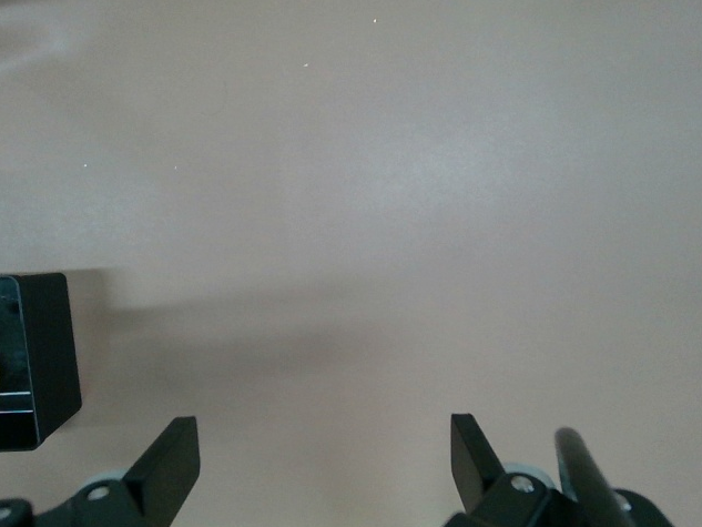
Operator: In three-dimensional space, how far apart are point (26, 127) and point (187, 216)?
Robot: Approximately 10.9 inches.
Operator: Looking at this photo, what's the depth of point (547, 442)?
Robot: Close to 25.4 inches.
Operator: Is point (187, 216) more distant from the camera than 40 inches?
Robot: no
Operator: What's the 3D distance point (467, 17) to point (226, 176)?
Robot: Around 15.9 inches, point to point.
Operator: Depth reading at point (467, 17)?
Robot: Somewhere near 23.1 inches.
Operator: What's the camera depth reading for point (295, 82)?
Robot: Approximately 24.0 inches.
